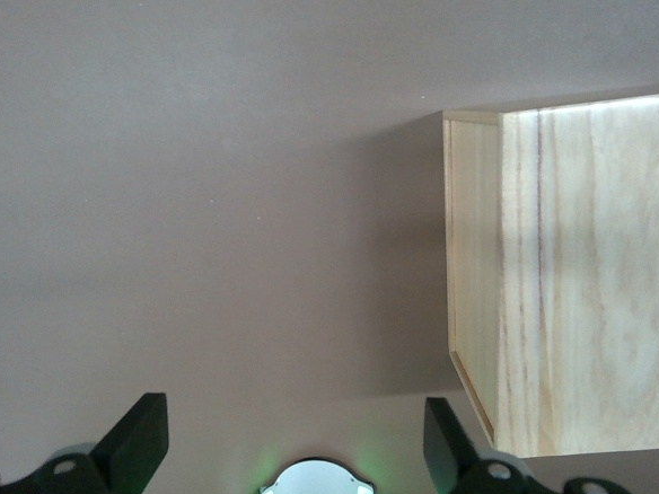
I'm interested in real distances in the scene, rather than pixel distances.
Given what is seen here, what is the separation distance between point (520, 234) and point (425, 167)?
8.58 inches

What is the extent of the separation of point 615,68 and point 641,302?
0.997ft

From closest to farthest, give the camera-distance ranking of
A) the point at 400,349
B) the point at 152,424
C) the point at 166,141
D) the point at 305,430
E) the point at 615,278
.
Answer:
the point at 152,424, the point at 615,278, the point at 166,141, the point at 400,349, the point at 305,430

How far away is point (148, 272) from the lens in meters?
0.615

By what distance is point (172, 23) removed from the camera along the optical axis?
1.703 ft

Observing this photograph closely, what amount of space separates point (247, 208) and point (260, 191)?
1.14 inches

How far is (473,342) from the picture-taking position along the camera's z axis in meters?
0.506

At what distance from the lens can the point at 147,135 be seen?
558 millimetres

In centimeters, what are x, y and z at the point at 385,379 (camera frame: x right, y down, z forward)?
(8.5, 20.2, 66.0)

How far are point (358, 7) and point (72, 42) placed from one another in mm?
346

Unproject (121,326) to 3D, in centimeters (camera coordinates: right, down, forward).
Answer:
(-31.0, 11.9, 64.1)

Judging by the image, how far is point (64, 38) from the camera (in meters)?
0.526

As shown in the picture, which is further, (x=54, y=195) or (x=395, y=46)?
(x=54, y=195)

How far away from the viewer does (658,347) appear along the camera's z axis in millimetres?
402

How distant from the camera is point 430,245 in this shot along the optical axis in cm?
59.5

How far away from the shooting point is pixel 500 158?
1.162ft

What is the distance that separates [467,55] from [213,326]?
0.493m

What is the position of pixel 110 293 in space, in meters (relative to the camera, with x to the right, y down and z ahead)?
(-0.318, 0.068, 0.625)

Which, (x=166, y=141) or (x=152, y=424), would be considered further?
(x=166, y=141)

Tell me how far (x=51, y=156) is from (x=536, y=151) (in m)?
0.575

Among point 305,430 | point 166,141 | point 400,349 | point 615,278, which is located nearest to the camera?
point 615,278

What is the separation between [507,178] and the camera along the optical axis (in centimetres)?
35.6
